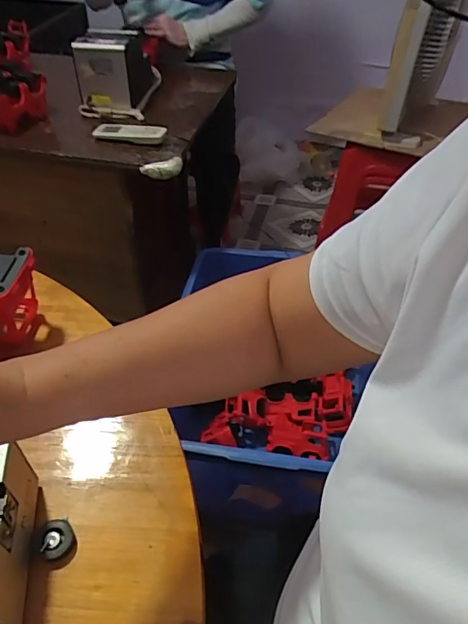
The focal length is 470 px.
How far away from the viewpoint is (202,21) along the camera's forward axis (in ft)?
4.52

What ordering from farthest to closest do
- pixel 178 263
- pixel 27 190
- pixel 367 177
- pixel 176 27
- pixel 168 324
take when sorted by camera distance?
pixel 178 263 > pixel 367 177 > pixel 176 27 > pixel 27 190 > pixel 168 324

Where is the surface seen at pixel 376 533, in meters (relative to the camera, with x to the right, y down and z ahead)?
(0.061, 0.096, 0.201)

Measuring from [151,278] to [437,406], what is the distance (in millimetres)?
1692

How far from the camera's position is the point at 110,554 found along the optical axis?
0.36 m

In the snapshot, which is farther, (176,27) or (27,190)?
(176,27)

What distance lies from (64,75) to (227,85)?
47.7 cm

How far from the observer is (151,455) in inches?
16.84

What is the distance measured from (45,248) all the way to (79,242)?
0.12m

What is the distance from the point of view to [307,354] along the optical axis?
0.34m

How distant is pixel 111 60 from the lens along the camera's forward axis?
1.08 meters

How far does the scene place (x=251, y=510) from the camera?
40.10 inches

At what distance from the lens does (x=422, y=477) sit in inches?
7.54

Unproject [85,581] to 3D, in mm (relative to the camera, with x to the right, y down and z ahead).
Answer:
(-113, 206, 346)

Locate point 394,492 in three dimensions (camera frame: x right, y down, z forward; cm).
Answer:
(6.8, 7.7, 20.0)

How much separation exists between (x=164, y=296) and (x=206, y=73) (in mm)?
838

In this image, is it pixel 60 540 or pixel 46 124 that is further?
pixel 46 124

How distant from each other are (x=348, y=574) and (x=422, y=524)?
0.05 m

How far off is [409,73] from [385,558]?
1.40 meters

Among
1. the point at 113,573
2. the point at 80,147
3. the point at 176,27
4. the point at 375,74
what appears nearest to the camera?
the point at 113,573

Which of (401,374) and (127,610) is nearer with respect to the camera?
(401,374)

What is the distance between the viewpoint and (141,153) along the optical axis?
41.13 inches

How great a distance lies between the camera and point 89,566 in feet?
1.16
